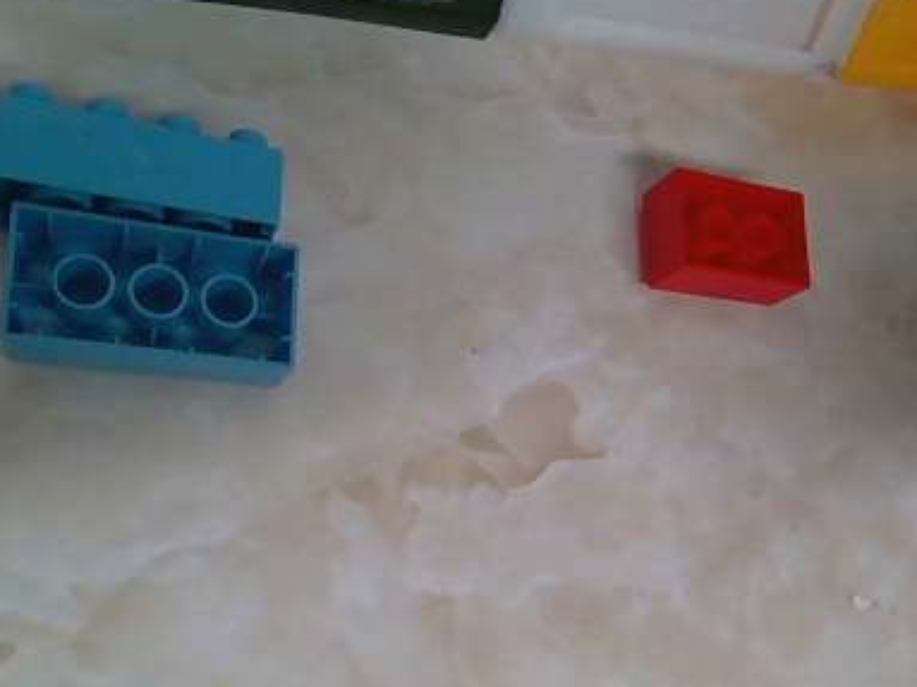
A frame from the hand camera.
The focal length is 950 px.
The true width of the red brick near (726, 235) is 4 centimetres.
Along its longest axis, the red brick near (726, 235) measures 5 centimetres.
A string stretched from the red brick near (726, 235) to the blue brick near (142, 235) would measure 17 centimetres.
